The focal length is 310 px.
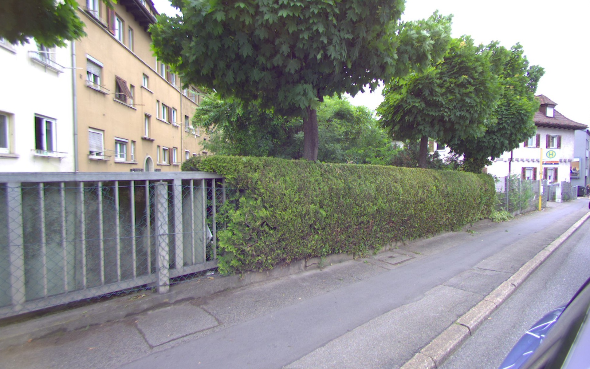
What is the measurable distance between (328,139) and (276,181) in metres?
8.14

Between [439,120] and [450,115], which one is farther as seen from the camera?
[439,120]

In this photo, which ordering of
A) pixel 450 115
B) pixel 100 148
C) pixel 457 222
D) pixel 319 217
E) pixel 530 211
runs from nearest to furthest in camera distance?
pixel 319 217
pixel 450 115
pixel 457 222
pixel 100 148
pixel 530 211

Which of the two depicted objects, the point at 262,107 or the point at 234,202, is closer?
the point at 234,202

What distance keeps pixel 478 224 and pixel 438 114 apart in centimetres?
470

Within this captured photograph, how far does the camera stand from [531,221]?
37.1 ft

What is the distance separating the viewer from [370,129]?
517 inches

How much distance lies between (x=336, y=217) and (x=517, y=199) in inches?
491

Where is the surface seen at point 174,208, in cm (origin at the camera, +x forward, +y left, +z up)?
(336, 129, -29)

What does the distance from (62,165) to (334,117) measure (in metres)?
10.4

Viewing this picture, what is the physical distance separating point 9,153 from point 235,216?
29.8ft

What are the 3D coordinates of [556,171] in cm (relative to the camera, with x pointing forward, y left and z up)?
(2832, -2465, 86)

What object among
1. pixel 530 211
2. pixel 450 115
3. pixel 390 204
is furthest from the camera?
pixel 530 211

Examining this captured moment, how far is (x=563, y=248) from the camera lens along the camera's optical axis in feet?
23.3

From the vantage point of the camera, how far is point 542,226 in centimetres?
1008

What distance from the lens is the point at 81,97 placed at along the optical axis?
1235 centimetres

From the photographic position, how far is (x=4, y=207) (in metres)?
2.47

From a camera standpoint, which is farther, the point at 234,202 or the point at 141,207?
the point at 234,202

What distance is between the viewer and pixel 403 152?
13.1m

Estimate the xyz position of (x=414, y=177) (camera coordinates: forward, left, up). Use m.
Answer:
(6.43, -2.60, 0.07)

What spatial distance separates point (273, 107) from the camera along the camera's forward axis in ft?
16.9

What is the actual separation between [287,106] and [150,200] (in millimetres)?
2261

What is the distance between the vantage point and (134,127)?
17.1m
